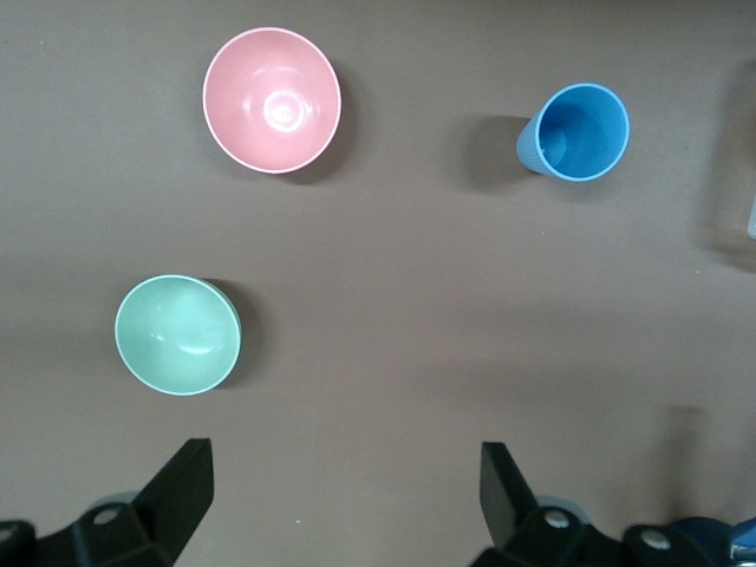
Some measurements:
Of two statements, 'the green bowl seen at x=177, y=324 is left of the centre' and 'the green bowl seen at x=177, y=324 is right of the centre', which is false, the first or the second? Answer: the second
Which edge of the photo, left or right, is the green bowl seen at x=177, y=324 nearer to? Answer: left
